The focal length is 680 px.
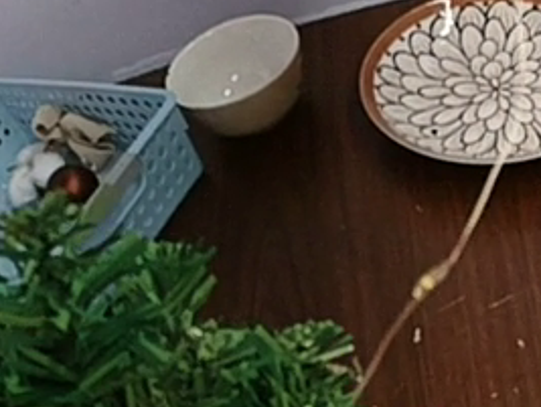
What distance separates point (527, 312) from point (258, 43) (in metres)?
0.329

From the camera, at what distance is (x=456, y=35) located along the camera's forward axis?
555 mm

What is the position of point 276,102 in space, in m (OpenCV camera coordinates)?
(0.005, -0.079, 0.532)

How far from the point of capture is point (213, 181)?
0.563 meters

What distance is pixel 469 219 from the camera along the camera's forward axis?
1.468ft

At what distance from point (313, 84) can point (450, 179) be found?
0.577 ft

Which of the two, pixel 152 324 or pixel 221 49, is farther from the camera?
pixel 221 49

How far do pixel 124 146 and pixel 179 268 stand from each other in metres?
0.436

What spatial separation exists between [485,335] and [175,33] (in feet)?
1.677

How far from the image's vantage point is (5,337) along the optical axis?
0.399 feet

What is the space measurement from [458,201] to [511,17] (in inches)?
7.50

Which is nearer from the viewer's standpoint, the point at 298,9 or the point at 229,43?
the point at 229,43

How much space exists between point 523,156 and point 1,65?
61.9cm

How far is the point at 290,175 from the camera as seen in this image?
536 millimetres

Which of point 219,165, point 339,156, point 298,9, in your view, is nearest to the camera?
point 339,156

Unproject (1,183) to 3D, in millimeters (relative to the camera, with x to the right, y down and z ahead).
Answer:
(-280, -27, 677)

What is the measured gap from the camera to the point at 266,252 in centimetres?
49.3

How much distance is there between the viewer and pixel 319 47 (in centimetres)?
63.3

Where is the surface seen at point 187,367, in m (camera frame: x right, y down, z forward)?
(-0.019, 0.037, 0.151)

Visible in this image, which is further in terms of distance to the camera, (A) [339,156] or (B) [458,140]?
(A) [339,156]

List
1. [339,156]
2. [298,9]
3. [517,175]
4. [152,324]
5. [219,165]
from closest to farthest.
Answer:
[152,324], [517,175], [339,156], [219,165], [298,9]

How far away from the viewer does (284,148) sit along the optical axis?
0.557m

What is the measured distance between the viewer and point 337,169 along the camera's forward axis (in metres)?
0.521
